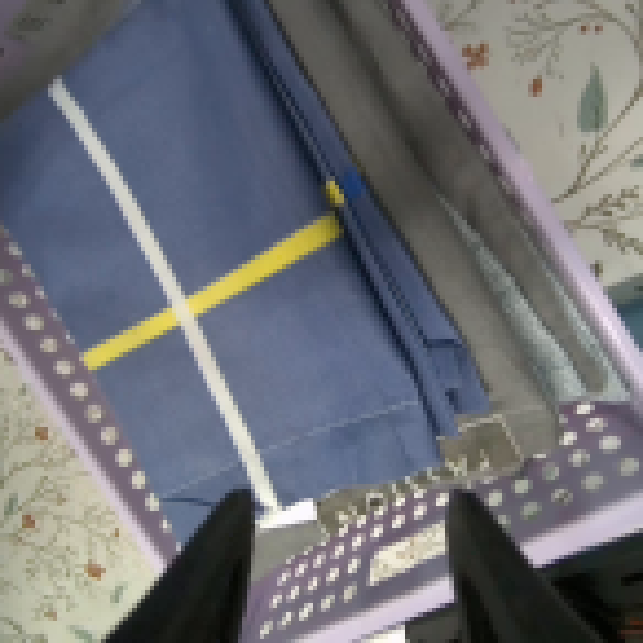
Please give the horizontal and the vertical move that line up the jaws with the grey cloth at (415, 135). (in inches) Move 0.8 in right and 2.9 in up to align with the grey cloth at (415, 135).
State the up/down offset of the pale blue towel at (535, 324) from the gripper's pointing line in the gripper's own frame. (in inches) 0.2 in up in the wrist view.
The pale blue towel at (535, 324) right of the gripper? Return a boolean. true
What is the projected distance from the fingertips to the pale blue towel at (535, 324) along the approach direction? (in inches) Close to 3.1 in.
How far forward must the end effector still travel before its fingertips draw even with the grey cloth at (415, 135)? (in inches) I'd say 3.9 in.
